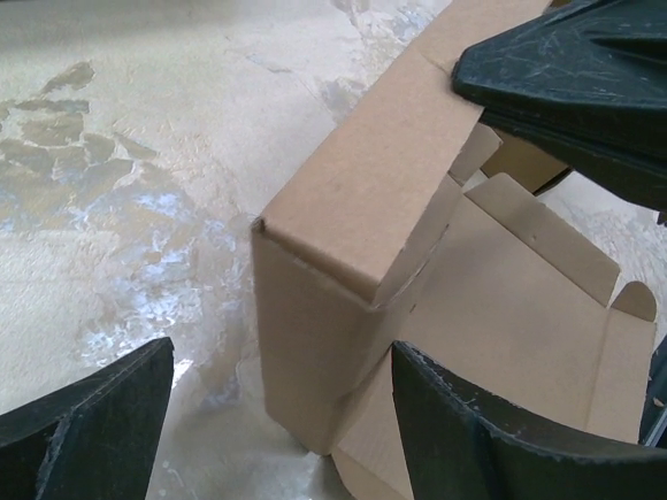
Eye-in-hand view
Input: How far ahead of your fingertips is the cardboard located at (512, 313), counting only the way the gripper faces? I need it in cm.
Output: 8.8
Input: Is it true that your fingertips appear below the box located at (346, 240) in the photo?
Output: Yes
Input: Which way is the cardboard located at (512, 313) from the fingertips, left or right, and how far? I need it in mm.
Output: 137 to the right
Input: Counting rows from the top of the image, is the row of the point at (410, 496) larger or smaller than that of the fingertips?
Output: Larger
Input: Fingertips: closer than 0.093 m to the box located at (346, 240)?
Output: Yes
